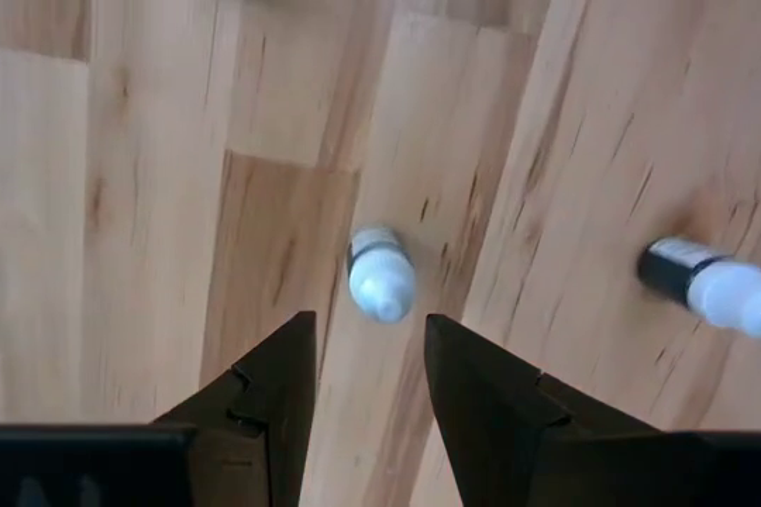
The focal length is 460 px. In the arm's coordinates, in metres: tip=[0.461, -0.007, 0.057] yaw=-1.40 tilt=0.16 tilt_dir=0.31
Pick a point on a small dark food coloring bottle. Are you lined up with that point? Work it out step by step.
Small dark food coloring bottle: pixel (718, 286)
Where the gripper would land: (379, 336)
Offset right in the picture ≈ 0.092 m
Offset up in the picture ≈ 0.009 m
Picture right, in the arm's axes = (cos(yaw), sin(yaw)) = (cos(-1.40), sin(-1.40)) = (0.170, -0.985)
Picture up, in the arm's axes = (-sin(yaw), cos(yaw)) = (0.985, 0.170)
Move = offset right * picture right + offset up * picture up = 0.092 * (0.170, -0.985) + 0.009 * (0.985, 0.170) = (0.025, -0.089) m
Target = tip + move = (0.461, -0.007) + (0.025, -0.089) = (0.486, -0.096) m
Distance to move = sqrt(0.025^2 + (-0.089)^2) = 0.092 m
Lined up (within 0.02 m)? 0.092 >= 0.02, so no
